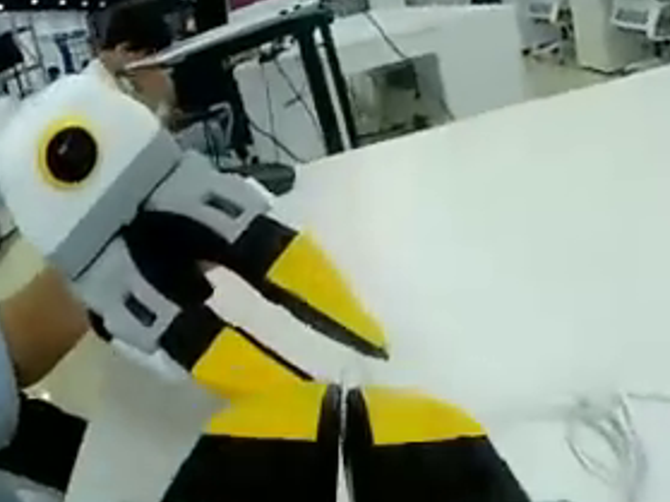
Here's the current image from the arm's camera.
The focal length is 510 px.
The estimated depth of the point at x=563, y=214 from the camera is 13.4 inches.
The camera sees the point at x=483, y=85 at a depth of 77.7 inches.
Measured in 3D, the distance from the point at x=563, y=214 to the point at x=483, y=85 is 71.7 inches.
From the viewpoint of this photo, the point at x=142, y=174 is 7.9 inches away.
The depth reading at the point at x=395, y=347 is 10.7 inches.
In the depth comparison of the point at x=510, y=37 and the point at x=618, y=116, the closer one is the point at x=618, y=116.
